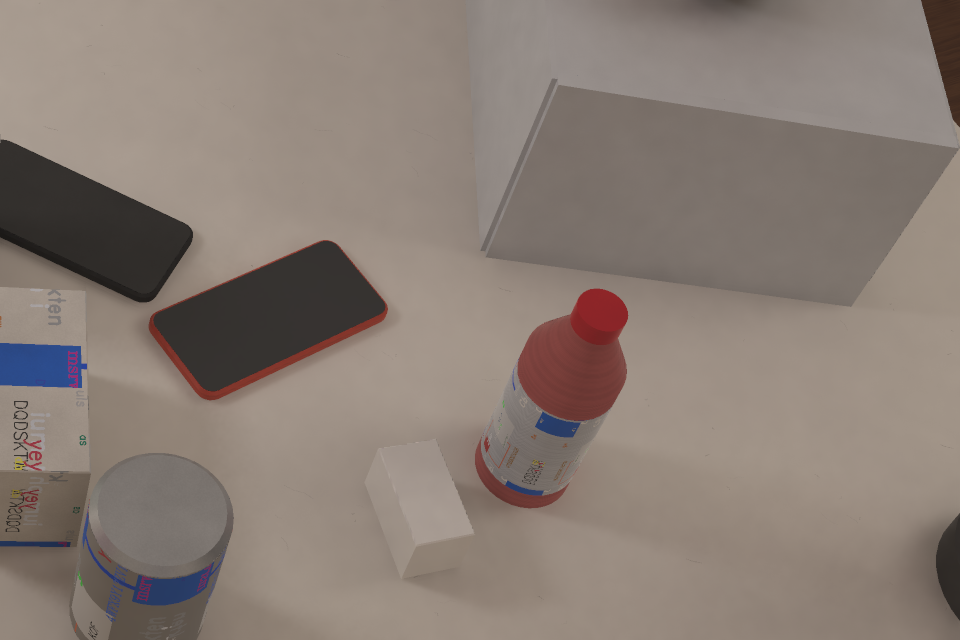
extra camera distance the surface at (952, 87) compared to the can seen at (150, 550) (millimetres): 2002
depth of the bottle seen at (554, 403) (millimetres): 1088
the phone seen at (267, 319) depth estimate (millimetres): 1196
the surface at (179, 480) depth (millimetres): 989
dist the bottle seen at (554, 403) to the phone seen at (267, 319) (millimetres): 211
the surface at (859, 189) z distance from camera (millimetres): 1248
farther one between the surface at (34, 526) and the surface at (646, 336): surface at (646, 336)
